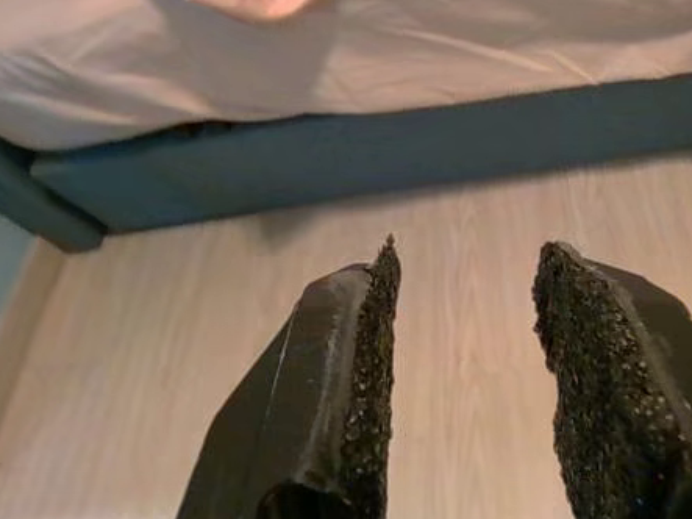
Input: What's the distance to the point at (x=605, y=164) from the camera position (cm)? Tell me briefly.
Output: Seen from the camera, the point at (x=605, y=164) lies at a depth of 83.5 cm.
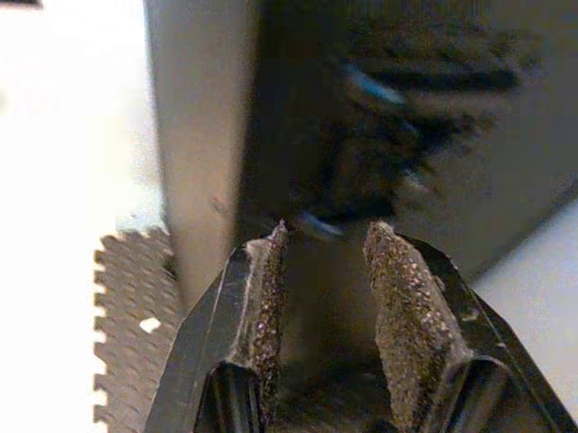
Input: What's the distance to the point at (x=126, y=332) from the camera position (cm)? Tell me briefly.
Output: Seen from the camera, the point at (x=126, y=332) lies at a depth of 68.6 cm.
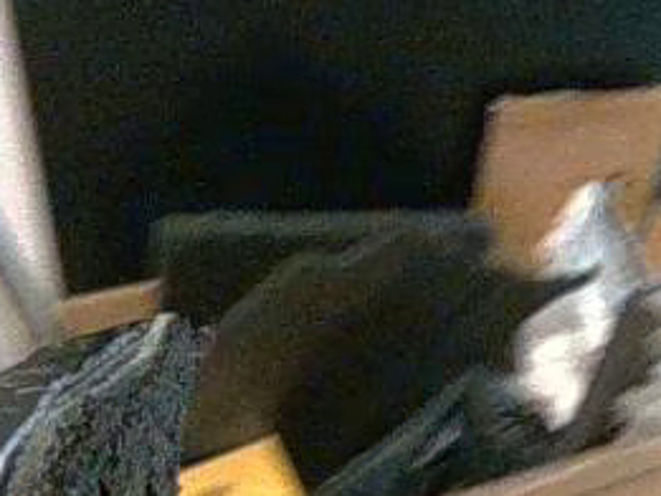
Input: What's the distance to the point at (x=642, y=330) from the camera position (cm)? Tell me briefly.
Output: Seen from the camera, the point at (x=642, y=330) lies at a depth of 57.5 cm.
